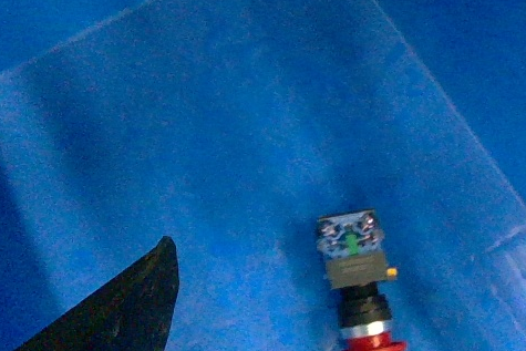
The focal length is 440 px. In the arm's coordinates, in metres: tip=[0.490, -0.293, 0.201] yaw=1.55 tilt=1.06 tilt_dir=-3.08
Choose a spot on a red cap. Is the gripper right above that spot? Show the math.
Red cap: pixel (372, 349)
Spot straight below the gripper: (374, 347)
Error right in the picture ≈ -0.001 m
Error up in the picture ≈ -0.001 m
Picture right, in the arm's axes = (cos(yaw), sin(yaw)) = (cos(1.55), sin(1.55)) = (0.021, 1.000)
Picture up, in the arm's axes = (-sin(yaw), cos(yaw)) = (-1.000, 0.021)
Move = error right · picture right + error up · picture up = -0.001 · (0.021, 1.000) + (-0.001) · (-1.000, 0.021) = (0.001, -0.001) m
Target = tip + move = (0.490, -0.293) + (0.001, -0.001) = (0.491, -0.294) m
Length of the move = √(0.001² + (-0.001)²) = 0.001 m
Lined up (within 0.02 m)? 0.001 < 0.02, so yes
